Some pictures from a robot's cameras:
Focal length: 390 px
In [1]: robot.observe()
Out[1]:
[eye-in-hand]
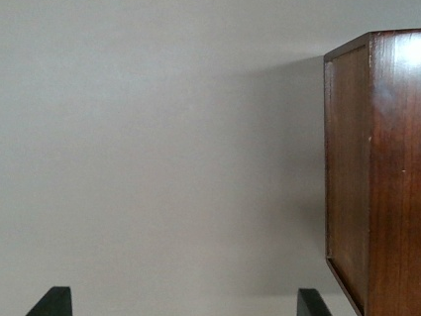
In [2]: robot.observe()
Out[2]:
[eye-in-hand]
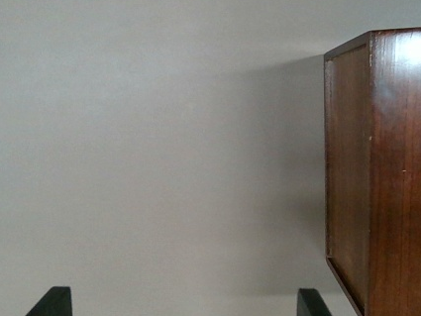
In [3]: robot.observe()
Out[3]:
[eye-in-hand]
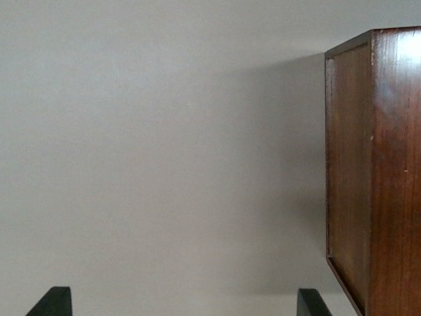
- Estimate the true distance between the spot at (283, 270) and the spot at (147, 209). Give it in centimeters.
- about 26.0 centimetres
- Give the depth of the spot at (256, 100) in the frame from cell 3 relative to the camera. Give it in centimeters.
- about 62.3 centimetres
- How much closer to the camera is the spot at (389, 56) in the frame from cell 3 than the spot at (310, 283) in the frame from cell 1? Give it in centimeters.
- 26.6 centimetres
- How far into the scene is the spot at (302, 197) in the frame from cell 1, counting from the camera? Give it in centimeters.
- about 64.6 centimetres
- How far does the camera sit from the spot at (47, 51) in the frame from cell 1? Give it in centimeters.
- about 63.9 centimetres
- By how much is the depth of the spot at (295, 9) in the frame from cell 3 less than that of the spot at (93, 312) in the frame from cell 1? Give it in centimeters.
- 10.3 centimetres
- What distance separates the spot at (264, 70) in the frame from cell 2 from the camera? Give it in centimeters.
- about 62.0 centimetres
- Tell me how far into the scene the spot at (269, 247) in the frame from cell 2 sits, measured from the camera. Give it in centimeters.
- about 66.1 centimetres
